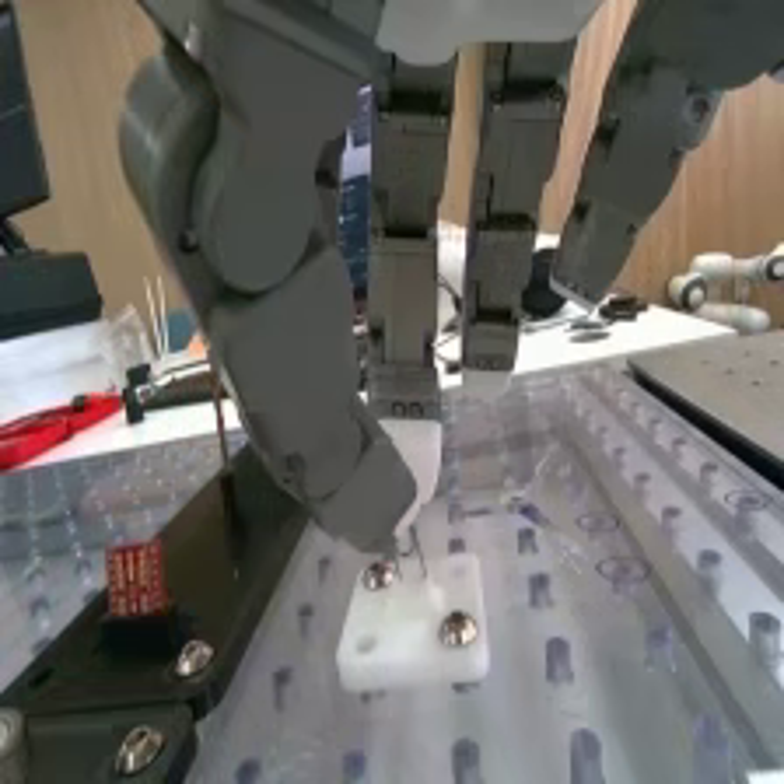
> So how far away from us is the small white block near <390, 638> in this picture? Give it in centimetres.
12.9
